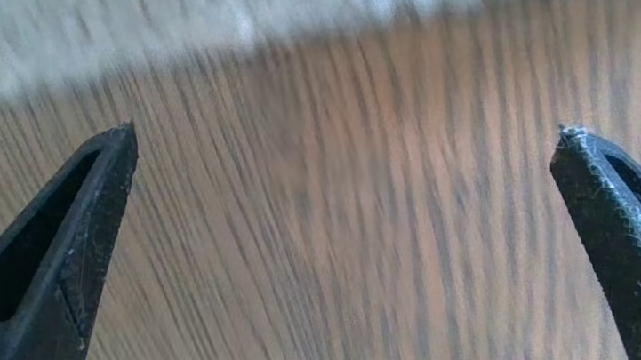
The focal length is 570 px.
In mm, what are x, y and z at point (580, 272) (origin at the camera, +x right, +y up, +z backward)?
(77, -27, -171)

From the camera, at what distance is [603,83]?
0.483 ft

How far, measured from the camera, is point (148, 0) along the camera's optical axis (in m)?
0.159

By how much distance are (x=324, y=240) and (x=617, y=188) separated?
10.3 cm

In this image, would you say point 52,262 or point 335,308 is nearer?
point 52,262

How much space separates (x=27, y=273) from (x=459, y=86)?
0.115 m

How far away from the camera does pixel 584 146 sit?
0.334 ft

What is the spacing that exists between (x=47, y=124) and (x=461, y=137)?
132 millimetres

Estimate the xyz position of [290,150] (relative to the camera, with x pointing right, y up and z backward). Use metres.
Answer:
(-0.009, 0.009, -0.172)

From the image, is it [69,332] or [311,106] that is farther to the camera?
[311,106]

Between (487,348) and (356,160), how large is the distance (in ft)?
0.252

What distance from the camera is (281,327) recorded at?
7.88 inches

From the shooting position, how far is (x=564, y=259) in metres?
0.170

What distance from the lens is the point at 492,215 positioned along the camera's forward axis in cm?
16.8

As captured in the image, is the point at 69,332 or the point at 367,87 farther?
the point at 367,87

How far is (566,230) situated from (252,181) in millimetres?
94

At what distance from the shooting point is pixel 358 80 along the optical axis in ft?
0.522

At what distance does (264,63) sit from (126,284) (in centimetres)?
10.1

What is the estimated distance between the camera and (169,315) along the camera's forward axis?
0.685 ft

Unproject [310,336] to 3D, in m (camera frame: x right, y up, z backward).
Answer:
(-0.003, -0.054, -0.199)

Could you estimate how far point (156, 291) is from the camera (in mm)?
205
